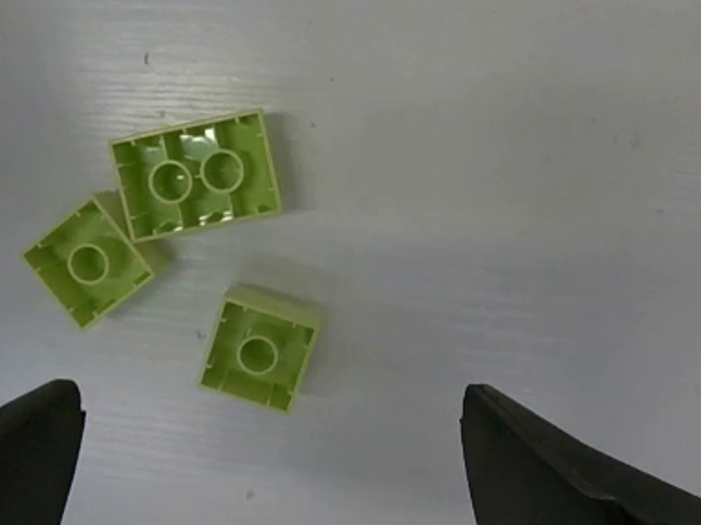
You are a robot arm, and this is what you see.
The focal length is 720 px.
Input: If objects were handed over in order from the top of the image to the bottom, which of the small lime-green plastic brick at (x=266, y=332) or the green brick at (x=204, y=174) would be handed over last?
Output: The small lime-green plastic brick.
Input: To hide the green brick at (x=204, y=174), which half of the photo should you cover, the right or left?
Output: Left.
